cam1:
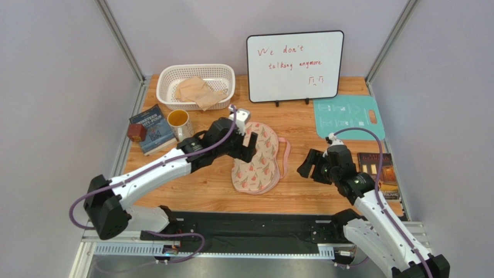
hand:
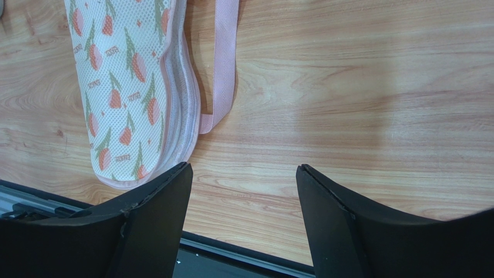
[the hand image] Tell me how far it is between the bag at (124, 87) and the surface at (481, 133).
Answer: 31.4 cm
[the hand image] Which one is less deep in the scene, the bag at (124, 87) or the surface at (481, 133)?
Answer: the surface at (481, 133)
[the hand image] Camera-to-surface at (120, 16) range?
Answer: 25.4 cm
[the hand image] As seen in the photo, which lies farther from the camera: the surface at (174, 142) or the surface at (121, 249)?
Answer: the surface at (174, 142)
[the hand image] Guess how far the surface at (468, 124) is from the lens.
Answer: 16.7 cm
